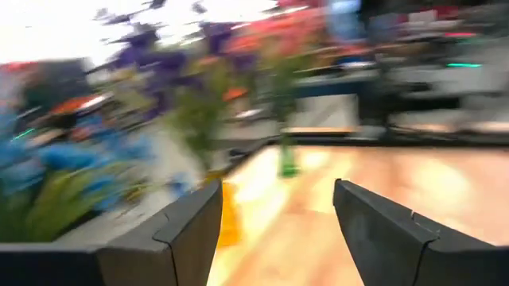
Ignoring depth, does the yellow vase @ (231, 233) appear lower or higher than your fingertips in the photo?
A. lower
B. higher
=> A
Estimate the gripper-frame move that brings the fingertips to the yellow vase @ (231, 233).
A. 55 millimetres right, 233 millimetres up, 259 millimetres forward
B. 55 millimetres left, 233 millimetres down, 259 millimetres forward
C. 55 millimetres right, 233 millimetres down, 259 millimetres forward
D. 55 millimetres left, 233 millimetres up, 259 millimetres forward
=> B
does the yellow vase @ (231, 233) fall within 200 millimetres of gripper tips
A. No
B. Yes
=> A
